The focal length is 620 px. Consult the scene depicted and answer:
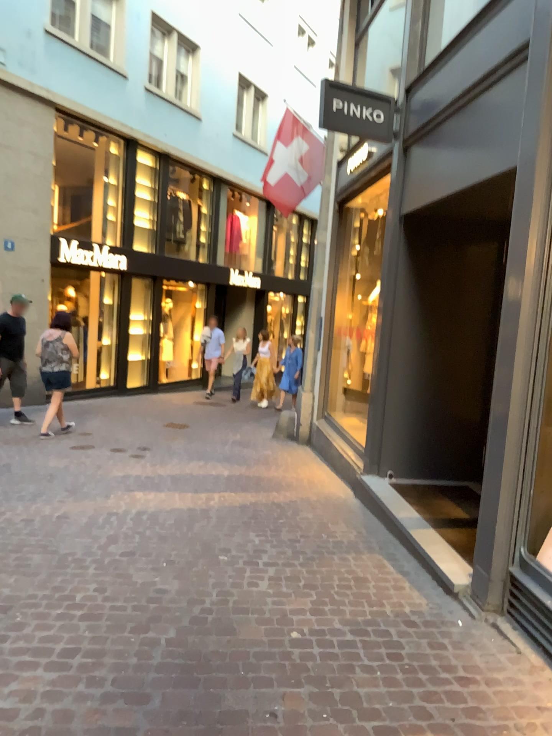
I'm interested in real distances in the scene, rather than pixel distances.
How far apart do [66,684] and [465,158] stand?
3.48 m

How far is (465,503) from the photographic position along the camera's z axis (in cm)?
458

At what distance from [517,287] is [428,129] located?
6.83 feet

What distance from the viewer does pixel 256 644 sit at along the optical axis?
263 cm

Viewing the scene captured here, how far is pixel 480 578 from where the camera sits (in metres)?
3.17

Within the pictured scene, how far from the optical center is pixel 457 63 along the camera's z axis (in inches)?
156

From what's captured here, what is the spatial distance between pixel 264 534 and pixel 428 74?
3535 millimetres

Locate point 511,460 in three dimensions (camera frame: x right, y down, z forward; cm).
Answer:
(115, 49, 300)

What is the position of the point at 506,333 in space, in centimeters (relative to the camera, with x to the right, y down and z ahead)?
(112, -13, 298)

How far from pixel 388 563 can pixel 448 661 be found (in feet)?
3.83

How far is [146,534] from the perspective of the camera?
402 centimetres

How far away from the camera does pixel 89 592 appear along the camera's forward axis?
308 centimetres

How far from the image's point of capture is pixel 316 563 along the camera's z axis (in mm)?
3648

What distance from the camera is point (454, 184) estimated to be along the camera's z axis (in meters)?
4.01

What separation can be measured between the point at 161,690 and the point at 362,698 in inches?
29.1

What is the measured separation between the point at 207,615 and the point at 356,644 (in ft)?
2.33

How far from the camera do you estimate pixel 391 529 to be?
14.4 ft

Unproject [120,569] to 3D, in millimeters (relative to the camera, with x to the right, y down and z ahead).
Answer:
(-853, 1159, 3408)
